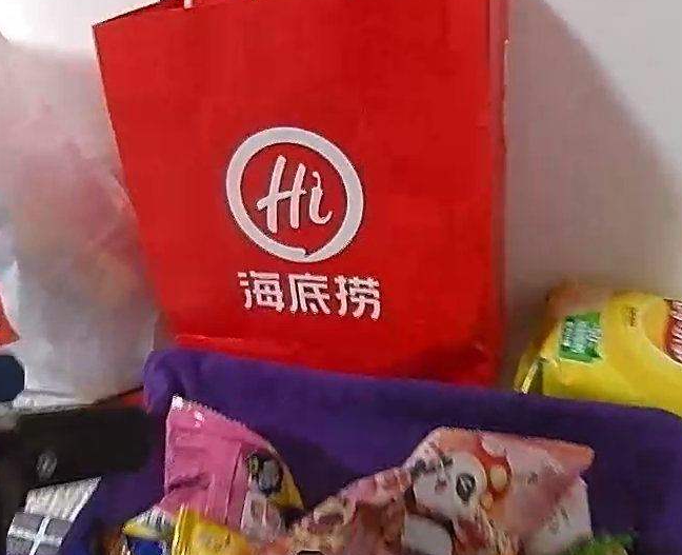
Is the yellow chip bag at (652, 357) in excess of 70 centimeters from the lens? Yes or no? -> no
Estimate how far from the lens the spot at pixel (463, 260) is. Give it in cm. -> 35.5 centimeters
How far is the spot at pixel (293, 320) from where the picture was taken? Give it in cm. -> 41.6 centimeters
